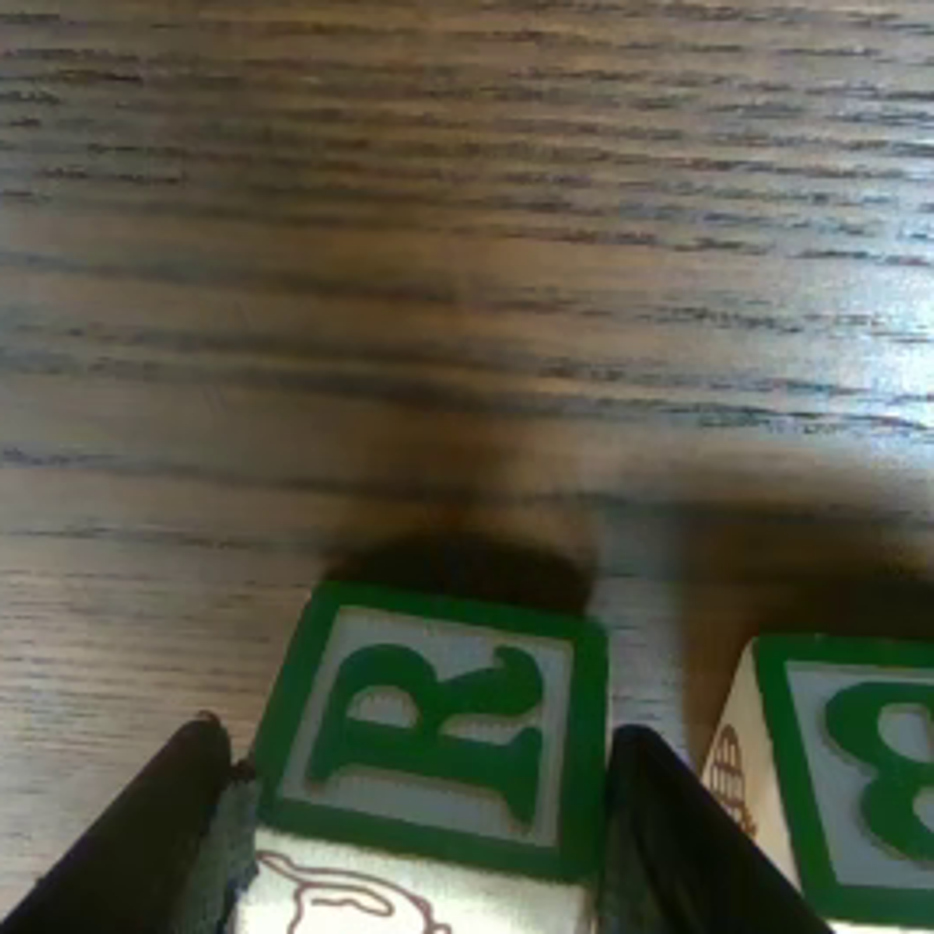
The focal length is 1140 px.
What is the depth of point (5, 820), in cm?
14.6
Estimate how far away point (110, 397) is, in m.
0.100
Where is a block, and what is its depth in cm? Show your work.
Position in the image: (435, 732)
Edge pixels: (258, 788), (599, 824)
Span in pixels = sqrt((599 - 258)**2 + (824 - 788)**2) = 343 px
Physical span ~ 2.6 cm
Distance from the camera = focal length * physical span / span in pixels = 1140 * 2.6 / 343 = 8.6 cm
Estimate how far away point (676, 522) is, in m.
0.105
